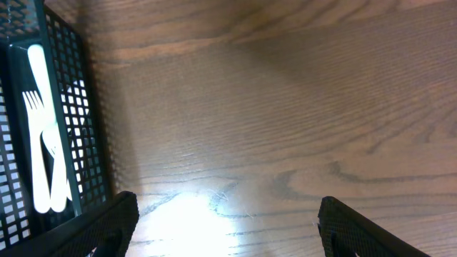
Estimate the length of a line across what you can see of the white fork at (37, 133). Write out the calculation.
Actual size ≈ 15.8 cm
Endpoints: (33, 91), (45, 212)
Size in the image = sqrt((45 - 33)^2 + (212 - 91)^2) = 122 px
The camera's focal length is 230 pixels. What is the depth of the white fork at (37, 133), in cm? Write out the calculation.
Distance from the camera = focal length * actual size / size in the image = 230 * 15.8 / 122 = 29.8 cm
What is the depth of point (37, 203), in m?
0.30
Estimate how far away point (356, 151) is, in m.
0.30
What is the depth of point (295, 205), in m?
0.31
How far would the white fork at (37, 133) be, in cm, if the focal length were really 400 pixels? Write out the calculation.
Distance from the camera = focal length * actual size / size in the image = 400 * 15.8 / 122 = 51.8 cm
